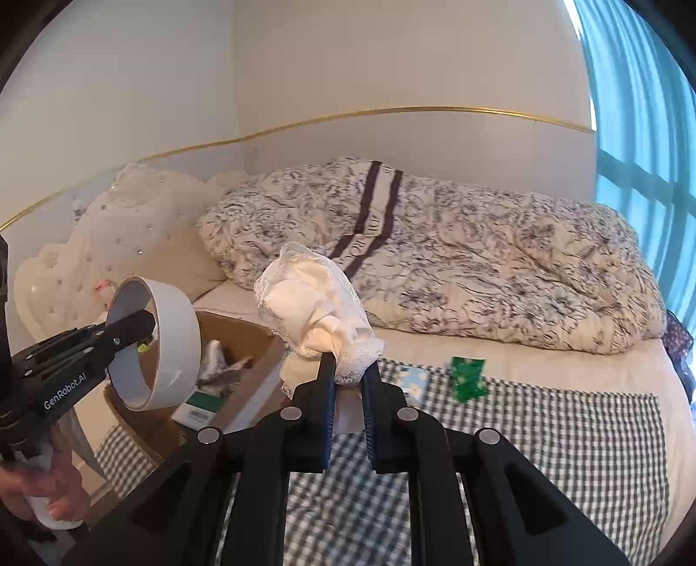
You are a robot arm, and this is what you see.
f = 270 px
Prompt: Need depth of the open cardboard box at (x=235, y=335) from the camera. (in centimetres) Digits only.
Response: 46

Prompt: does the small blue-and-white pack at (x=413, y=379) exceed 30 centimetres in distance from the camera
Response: yes

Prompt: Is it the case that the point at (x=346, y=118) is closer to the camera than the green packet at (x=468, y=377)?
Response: no

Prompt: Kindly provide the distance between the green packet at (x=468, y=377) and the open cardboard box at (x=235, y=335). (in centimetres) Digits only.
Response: 42

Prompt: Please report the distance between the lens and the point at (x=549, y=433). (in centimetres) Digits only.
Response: 30

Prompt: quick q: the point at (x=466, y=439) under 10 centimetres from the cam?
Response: yes

